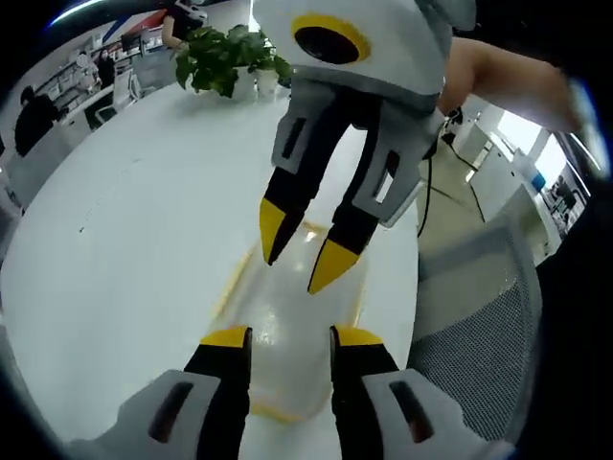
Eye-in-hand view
Tell me by how much the point at [431, 235] is farther from the camera than the point at [365, 126]. Report lengths in mm. Leave out the unit. 1282
Estimate depth: the yellow latch at [233, 278]. Report lengths in mm. Leave out the unit. 237
So which is further, the point at [397, 279] or the point at [337, 273]? point at [397, 279]
Give me the range from the camera to the point at [346, 348]. Report lengths in mm. Leave out the unit. 83
Which is closer to where the photo was taken from, the point at [236, 344] or the point at [246, 91]? point at [236, 344]
